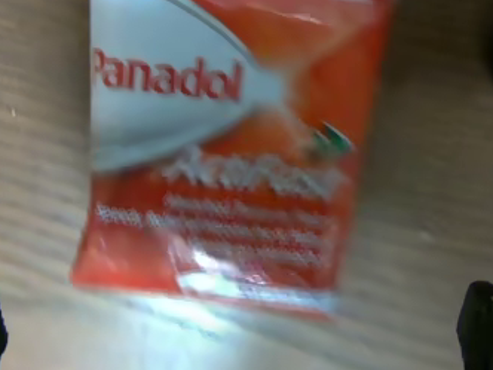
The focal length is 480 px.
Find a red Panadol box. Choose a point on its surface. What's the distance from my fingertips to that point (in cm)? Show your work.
Where the fingertips would meet: pixel (214, 310), depth ≈ 9.5 cm
Red Panadol box: pixel (230, 131), depth ≈ 11.2 cm
Forward = object depth - fingertip depth = 11.2 - 9.5 = 1.7 cm
Right of the fingertips ≈ 0.4 cm
Down from the fingertips ≈ -3.6 cm
Total distance = sqrt(forward^2 + right^2 + down^2) = sqrt(1.7^2 + 0.4^2 + (-3.6)^2) = 4.0 cm
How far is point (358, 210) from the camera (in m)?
0.150
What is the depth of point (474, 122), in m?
0.143
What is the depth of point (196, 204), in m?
0.115
